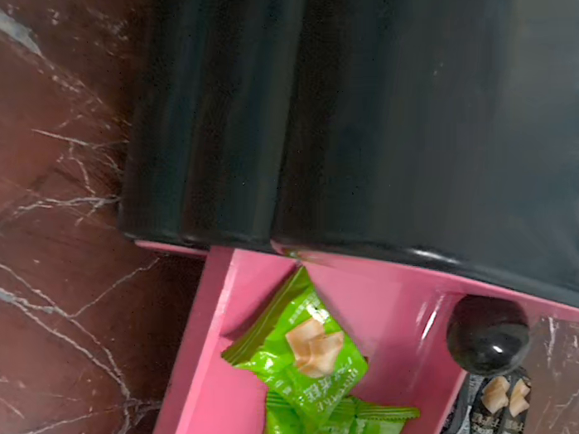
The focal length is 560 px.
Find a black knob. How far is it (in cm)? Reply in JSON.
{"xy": [490, 335], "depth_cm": 20.4}
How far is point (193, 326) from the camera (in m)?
0.219
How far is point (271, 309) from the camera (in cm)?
24.4
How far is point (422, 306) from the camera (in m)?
0.317
